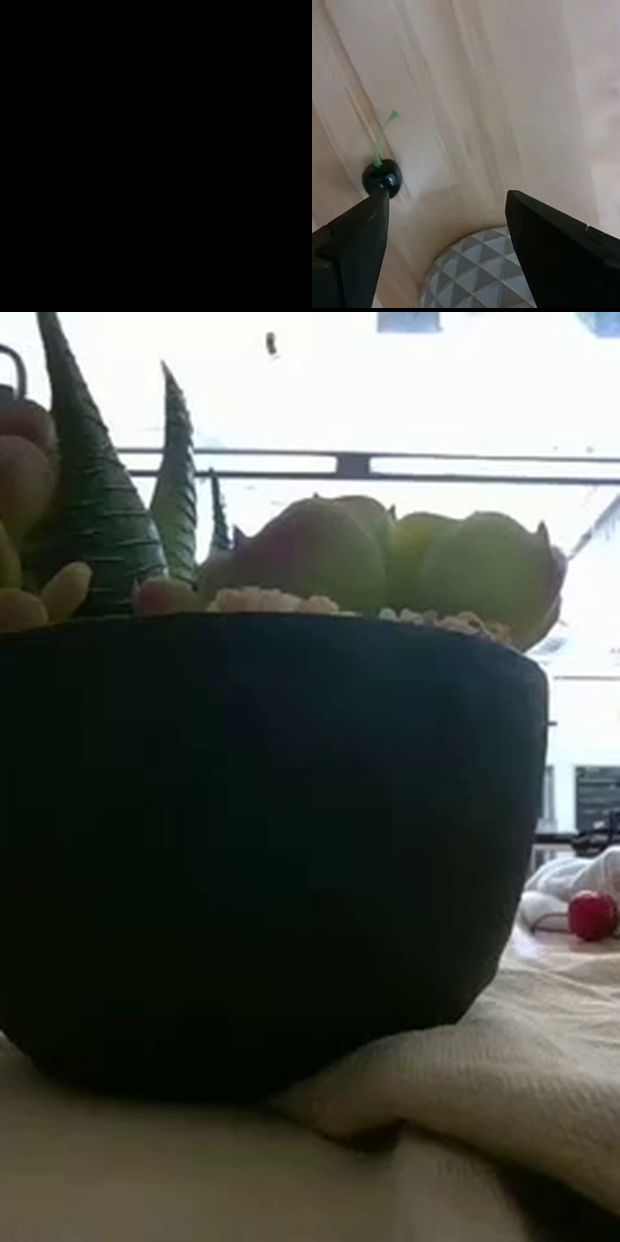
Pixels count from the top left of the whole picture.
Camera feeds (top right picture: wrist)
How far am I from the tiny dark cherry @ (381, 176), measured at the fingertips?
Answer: About 0.064 meters
